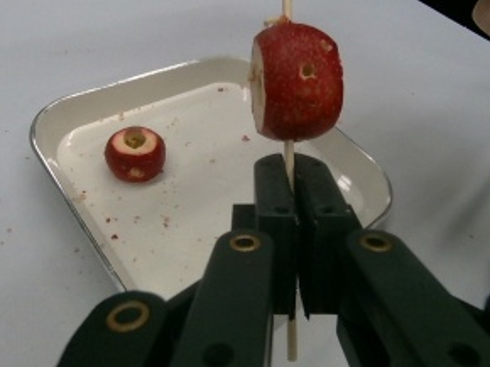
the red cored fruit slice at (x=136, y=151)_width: 2.8 centimetres
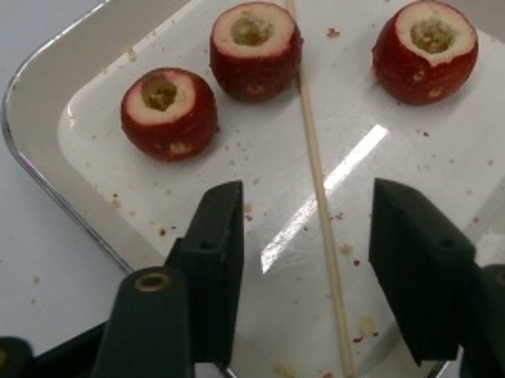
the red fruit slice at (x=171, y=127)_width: 2.8 centimetres
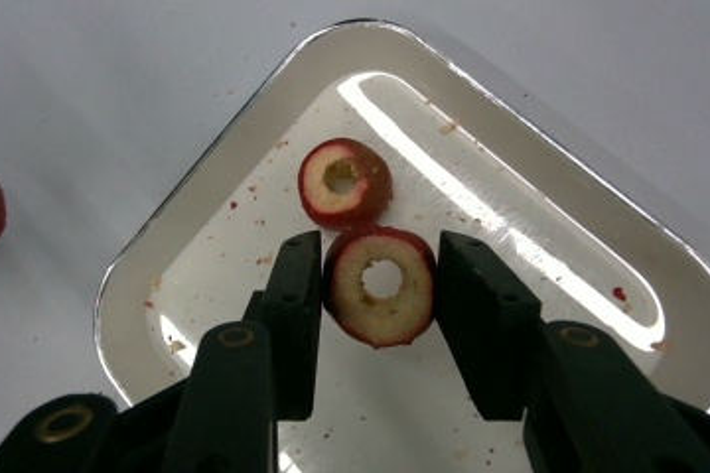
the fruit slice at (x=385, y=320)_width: 2.2 centimetres
